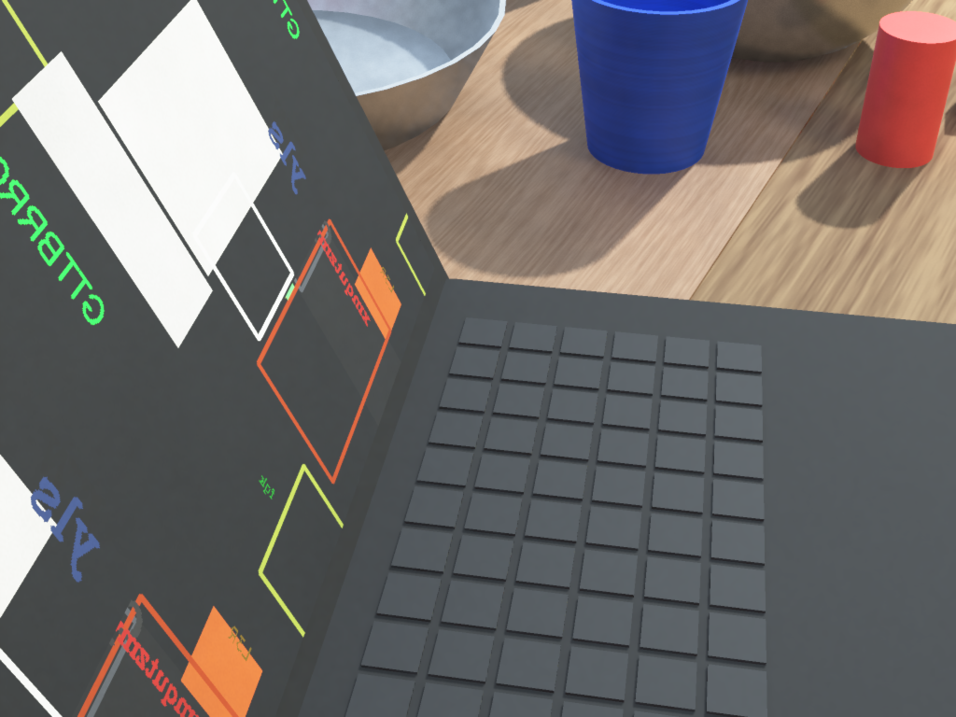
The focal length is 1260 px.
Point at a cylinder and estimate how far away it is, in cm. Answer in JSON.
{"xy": [906, 89], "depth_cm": 57.9}
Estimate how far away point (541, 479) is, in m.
0.409
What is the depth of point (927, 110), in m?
0.585
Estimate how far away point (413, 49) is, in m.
0.701
